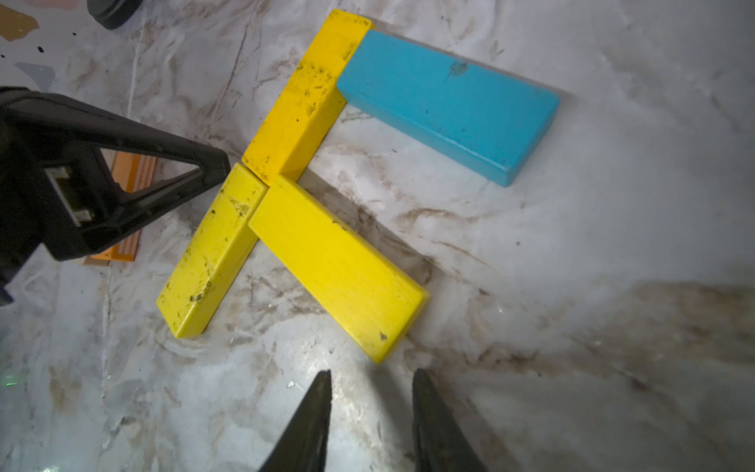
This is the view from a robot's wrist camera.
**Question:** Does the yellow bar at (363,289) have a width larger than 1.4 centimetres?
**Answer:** Yes.

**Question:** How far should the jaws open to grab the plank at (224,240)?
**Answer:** About 3.2 centimetres.

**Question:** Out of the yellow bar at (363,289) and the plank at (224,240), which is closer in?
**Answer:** The yellow bar.

